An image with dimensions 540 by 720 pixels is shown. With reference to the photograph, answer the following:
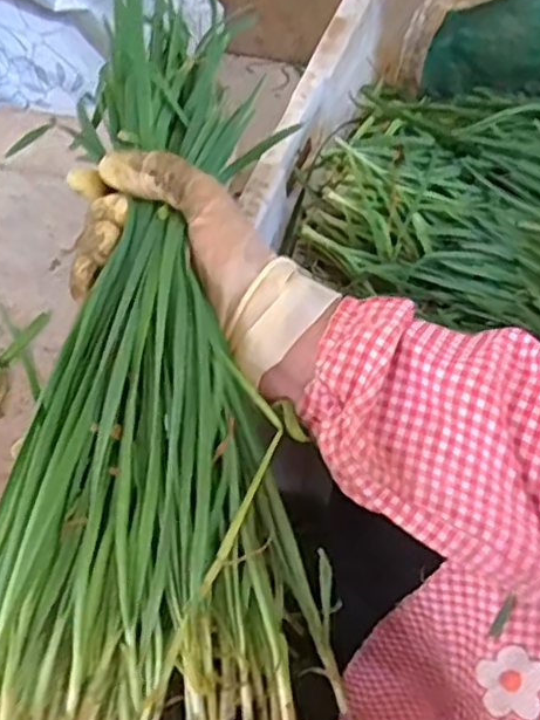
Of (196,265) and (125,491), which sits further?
(196,265)

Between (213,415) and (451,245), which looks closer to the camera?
(213,415)

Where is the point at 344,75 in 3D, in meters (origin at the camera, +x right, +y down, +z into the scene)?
(0.066, -0.251, 0.689)

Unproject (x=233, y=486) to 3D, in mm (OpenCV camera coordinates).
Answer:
(-17, 58, 331)

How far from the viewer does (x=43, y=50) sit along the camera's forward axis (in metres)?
0.939

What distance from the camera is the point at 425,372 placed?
0.325 metres

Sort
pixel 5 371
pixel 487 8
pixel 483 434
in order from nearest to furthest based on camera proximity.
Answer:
pixel 483 434
pixel 5 371
pixel 487 8

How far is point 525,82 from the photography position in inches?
30.18

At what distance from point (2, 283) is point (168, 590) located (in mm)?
286

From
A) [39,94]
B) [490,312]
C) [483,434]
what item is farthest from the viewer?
[39,94]

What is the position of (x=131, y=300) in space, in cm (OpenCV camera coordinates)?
(-6.4, -2.7, 34.0)

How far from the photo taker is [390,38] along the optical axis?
0.755 meters

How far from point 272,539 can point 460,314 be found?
31.8 centimetres

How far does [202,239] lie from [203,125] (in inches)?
2.91

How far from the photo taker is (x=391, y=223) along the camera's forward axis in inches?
23.79

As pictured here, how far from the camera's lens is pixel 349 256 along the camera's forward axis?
609 millimetres

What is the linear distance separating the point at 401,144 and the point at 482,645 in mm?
398

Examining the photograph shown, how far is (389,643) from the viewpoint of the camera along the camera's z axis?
1.354ft

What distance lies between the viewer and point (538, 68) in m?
0.751

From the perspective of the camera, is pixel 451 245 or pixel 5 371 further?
pixel 451 245

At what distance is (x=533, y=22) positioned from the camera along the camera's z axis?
0.717 meters

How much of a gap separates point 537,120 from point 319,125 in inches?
7.41

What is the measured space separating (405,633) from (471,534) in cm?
10.6
